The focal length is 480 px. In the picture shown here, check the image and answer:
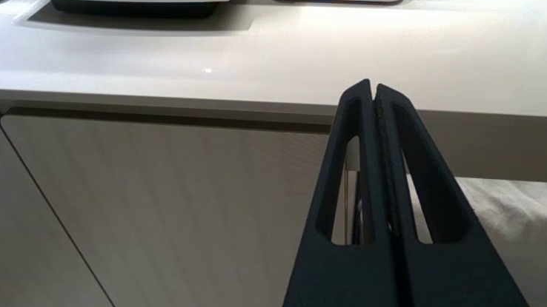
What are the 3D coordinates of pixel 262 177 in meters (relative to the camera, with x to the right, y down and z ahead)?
(-0.012, 0.028, 0.579)

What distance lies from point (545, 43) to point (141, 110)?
0.48 metres

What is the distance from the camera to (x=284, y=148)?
0.54 meters

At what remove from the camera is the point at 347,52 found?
557 mm

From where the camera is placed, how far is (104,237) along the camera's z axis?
743 millimetres

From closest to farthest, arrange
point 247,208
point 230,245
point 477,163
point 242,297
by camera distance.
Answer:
point 477,163 → point 247,208 → point 230,245 → point 242,297

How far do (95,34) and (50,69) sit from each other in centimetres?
8.0

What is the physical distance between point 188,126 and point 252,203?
0.455 ft

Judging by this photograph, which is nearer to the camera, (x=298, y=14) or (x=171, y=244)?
(x=298, y=14)

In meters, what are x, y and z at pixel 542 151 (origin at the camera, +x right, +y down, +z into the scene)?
(0.284, -0.002, 0.479)

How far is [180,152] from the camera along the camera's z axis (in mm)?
576

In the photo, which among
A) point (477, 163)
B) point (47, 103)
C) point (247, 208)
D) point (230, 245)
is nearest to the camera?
point (477, 163)

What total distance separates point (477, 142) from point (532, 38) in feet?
0.56

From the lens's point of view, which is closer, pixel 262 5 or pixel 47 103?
pixel 47 103

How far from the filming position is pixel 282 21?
0.62 m

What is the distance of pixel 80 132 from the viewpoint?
1.918 ft

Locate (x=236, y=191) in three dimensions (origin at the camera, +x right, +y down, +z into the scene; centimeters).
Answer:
(-4.5, 4.5, 60.6)

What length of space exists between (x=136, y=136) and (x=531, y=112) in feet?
1.41

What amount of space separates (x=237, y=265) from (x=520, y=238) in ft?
1.51

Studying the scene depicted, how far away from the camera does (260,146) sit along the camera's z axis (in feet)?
1.78

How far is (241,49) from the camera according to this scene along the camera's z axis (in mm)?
582

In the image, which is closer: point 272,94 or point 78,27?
point 272,94

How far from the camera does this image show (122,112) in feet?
1.87
